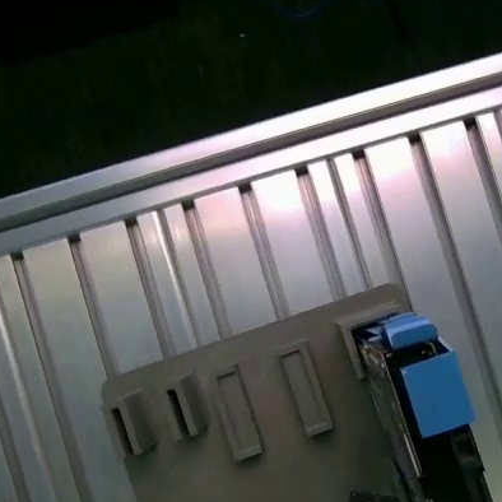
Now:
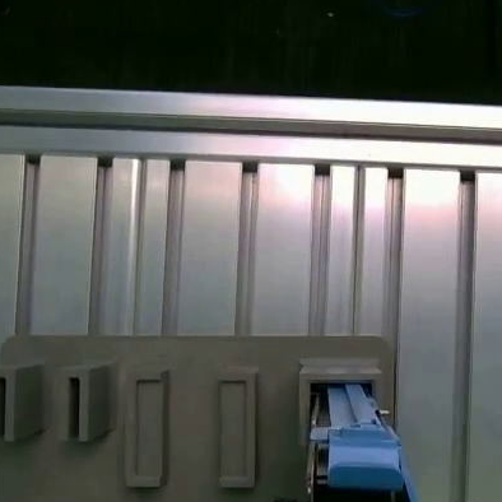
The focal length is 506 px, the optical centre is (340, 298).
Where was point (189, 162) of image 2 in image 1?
[196, 200]
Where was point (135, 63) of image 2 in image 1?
[81, 138]
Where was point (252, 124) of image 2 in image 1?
[235, 153]
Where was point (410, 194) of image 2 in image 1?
[375, 166]
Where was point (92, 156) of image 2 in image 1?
[119, 220]
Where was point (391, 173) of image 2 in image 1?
[355, 155]
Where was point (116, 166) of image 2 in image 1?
[140, 221]
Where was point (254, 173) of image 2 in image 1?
[249, 192]
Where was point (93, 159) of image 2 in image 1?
[121, 223]
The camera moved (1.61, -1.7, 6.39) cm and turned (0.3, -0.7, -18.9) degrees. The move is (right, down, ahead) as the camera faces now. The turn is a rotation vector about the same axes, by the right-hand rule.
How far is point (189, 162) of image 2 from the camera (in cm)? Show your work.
Match in image 1: (196, 200)
Lens distortion: small
Corrected for the turn = (196, 200) rotated by (-0.3, 0.7, 18.9) degrees = (242, 163)
Shift in x = 242 - 189 = 53 px
Pixels from centre = 242 - 340 = -98 px
Depth = (focal length * move right - pixels from centre * move ahead) / shift = (506 * 1.61 - (-98) * 6.39) / 53 = (814.66 - (-626.22)) / 53 = 1440.88 / 53 = 27.2 cm
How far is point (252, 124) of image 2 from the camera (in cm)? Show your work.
Match in image 1: (235, 153)
Lens distortion: small
Corrected for the turn = (235, 153) rotated by (-0.3, 0.7, 18.9) degrees = (293, 131)
Shift in x = 293 - 252 = 41 px
Pixels from centre = 293 - 340 = -47 px
Depth = (focal length * move right - pixels from centre * move ahead) / shift = (506 * 1.61 - (-47) * 6.39) / 41 = (814.66 - (-300.33)) / 41 = 1114.99 / 41 = 27.2 cm
